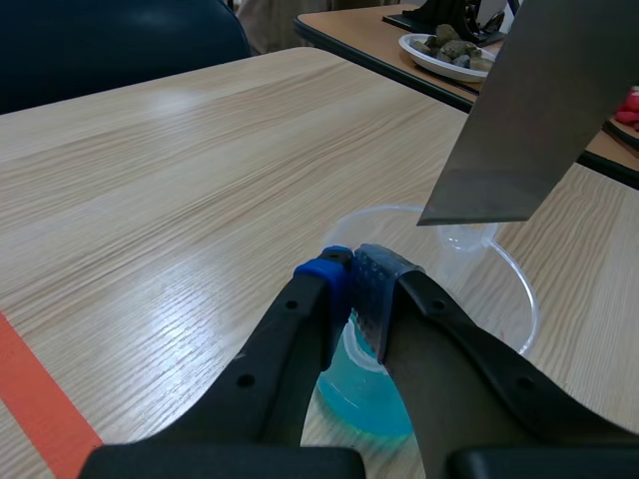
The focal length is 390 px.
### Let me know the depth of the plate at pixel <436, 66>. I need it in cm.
57.5 centimetres

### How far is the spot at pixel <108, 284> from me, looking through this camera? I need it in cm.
23.7 centimetres

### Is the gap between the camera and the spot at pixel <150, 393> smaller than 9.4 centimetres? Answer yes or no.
No

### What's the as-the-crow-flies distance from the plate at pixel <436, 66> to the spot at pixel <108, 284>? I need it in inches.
21.1 inches

